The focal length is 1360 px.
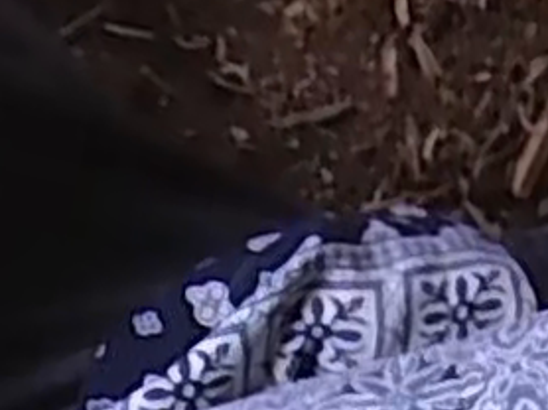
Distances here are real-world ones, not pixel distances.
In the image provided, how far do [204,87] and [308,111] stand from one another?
0.042 metres

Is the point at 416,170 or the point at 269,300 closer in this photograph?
the point at 269,300

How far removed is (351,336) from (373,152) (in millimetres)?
215

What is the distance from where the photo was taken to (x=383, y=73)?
1.758 feet

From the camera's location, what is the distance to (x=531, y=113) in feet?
1.757

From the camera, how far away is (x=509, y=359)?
0.258 meters

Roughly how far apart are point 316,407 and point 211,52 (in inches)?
11.49

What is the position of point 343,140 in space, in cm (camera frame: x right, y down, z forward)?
(2.8, -2.5, 53.6)

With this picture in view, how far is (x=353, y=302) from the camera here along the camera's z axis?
32.8cm

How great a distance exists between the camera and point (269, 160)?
53.6 centimetres

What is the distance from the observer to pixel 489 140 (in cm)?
53.3

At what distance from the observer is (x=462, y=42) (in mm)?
536

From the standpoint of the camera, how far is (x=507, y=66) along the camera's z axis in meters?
0.537

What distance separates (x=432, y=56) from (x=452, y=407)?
0.982 ft

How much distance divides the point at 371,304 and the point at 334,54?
22.4cm

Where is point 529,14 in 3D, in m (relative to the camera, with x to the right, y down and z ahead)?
(0.102, -0.076, 0.535)

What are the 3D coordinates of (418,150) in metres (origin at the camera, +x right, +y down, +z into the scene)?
(0.057, -0.021, 0.533)

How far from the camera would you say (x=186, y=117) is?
0.534 metres

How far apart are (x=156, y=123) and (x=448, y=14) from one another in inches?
4.84
